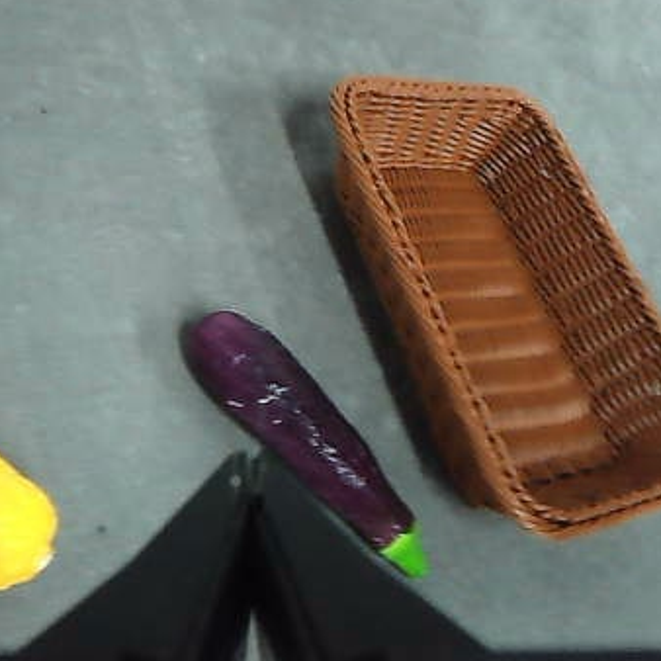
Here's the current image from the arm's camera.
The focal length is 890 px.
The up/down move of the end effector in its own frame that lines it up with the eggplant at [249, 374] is 0.112 meters down.
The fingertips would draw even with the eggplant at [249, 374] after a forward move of 0.276 meters.
